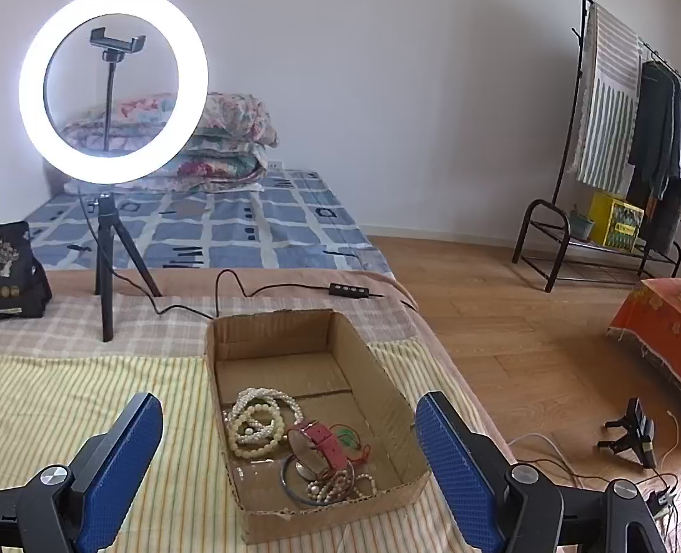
<question>Could you work out the distance between the red-strapped watch near [318, 443] and the spot at pixel [574, 165], in centimetres?</question>
<answer>184.7 cm</answer>
<question>So how far away from us is the spot at pixel [201, 162] in this picture, in centimetres?</question>
<answer>114.3 cm</answer>
<question>Estimate depth: the shallow cardboard box near [359, 352]. Give it in centimetres.</question>
<answer>43.8 cm</answer>
